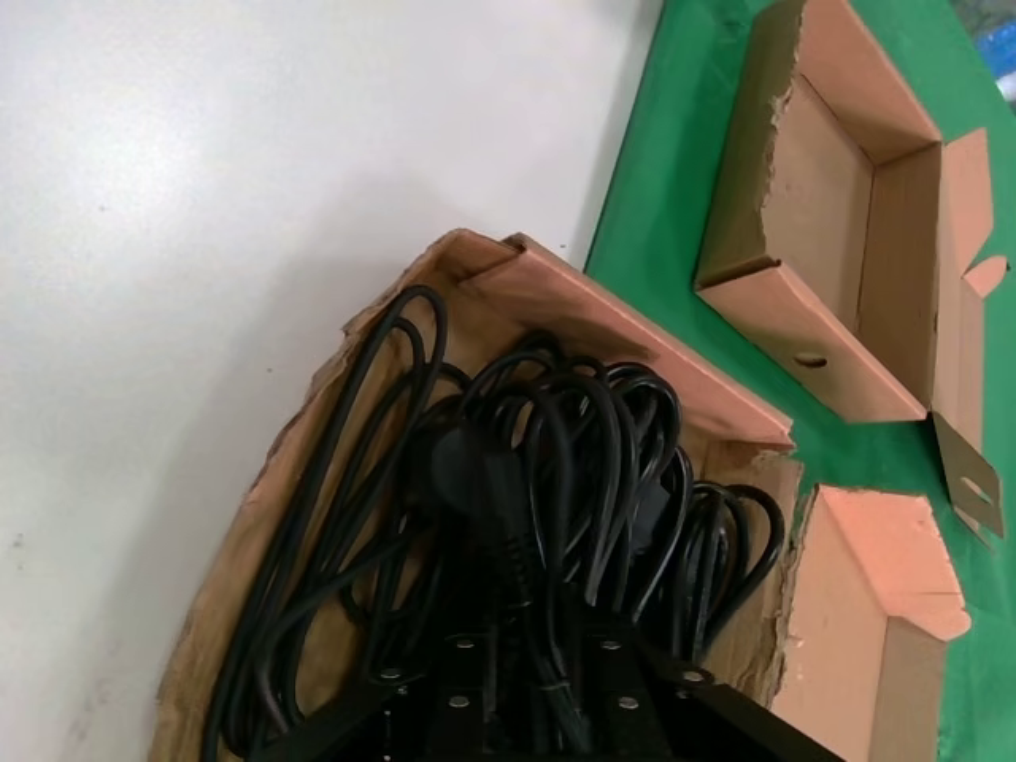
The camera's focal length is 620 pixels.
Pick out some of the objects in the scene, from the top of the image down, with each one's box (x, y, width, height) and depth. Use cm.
brown cardboard box: [697, 0, 309, 535], 46.7 cm
brown cardboard box: [149, 230, 651, 532], 25.2 cm
black power cable: [202, 286, 582, 476], 20.7 cm
brown cardboard box: [773, 487, 197, 275], 40.0 cm

